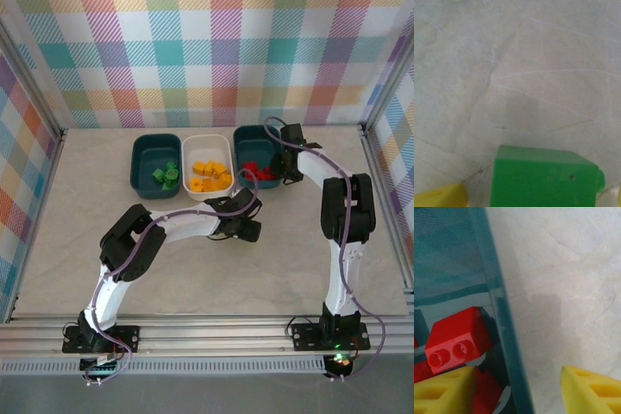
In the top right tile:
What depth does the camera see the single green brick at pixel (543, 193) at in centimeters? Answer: 6.9
